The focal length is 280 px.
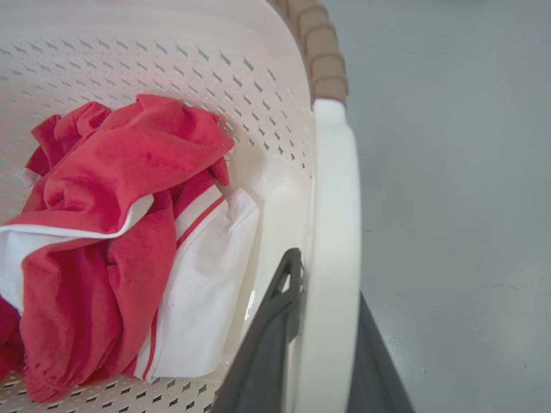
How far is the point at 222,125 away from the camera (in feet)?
0.597

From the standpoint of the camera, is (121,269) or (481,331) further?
(481,331)

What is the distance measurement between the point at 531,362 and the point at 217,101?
0.274 m

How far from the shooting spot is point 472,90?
0.650ft

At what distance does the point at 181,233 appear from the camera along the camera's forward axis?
165 millimetres

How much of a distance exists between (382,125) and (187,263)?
17.1 cm

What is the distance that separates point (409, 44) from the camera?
21.2 centimetres

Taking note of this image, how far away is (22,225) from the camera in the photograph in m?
0.139

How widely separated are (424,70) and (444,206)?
109 millimetres

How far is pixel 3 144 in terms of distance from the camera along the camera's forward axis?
210 mm

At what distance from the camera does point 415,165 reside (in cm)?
20.5

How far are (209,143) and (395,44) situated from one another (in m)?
0.171

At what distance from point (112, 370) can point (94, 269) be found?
0.062m

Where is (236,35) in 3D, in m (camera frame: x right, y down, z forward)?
(-0.017, -0.074, 0.122)

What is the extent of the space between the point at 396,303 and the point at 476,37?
0.216 metres

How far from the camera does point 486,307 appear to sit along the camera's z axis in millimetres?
185

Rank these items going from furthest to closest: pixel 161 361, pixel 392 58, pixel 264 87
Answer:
pixel 392 58, pixel 161 361, pixel 264 87

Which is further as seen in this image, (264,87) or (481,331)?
(481,331)

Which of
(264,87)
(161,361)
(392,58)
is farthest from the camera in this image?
(392,58)

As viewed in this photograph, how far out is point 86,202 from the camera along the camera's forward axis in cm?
14.7

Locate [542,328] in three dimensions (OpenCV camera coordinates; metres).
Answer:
(0.189, 0.087, 0.173)

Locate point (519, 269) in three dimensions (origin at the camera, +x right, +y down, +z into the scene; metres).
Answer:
(0.175, 0.046, 0.181)

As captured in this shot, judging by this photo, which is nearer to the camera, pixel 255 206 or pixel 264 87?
pixel 264 87
